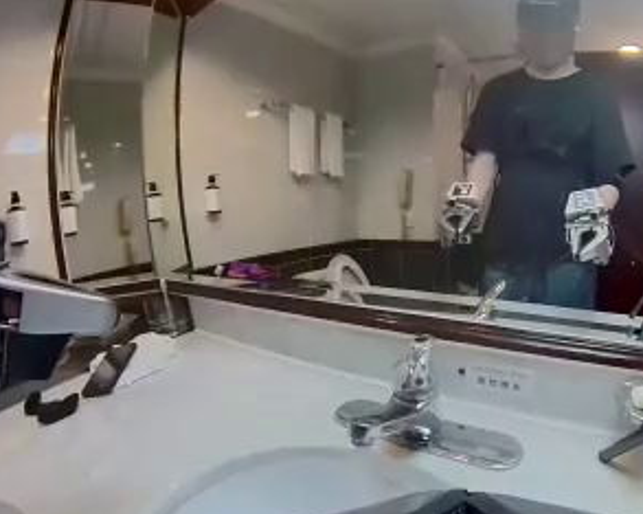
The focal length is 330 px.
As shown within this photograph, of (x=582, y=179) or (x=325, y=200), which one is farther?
(x=325, y=200)

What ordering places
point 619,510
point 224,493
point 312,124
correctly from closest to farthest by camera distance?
point 619,510
point 224,493
point 312,124

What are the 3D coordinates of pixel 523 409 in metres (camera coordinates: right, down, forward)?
(0.260, 0.207, 0.357)

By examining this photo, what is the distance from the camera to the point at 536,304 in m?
0.837

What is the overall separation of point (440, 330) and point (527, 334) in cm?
12.5

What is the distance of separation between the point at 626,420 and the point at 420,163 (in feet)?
6.103

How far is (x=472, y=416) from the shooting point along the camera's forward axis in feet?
1.273

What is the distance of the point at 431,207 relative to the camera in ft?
6.311

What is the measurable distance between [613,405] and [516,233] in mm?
742

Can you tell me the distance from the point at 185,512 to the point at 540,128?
116.9cm

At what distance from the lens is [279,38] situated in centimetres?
177.3

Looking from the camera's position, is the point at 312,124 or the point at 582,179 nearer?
the point at 582,179

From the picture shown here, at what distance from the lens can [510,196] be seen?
0.917 m

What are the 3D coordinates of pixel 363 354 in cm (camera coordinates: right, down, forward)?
(6.3, 16.2, 54.8)

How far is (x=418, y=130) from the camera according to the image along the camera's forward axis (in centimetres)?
192.5

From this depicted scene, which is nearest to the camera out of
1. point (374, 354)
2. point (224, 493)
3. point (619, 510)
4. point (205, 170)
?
point (619, 510)

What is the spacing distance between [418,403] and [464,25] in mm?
2112

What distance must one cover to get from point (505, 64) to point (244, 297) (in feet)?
6.360

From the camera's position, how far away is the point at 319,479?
1.209 ft

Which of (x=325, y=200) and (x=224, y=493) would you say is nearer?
(x=224, y=493)

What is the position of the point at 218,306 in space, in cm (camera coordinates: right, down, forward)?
(-25.5, 11.4, 86.1)

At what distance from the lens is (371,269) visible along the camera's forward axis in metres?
2.079

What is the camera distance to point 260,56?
1708 millimetres
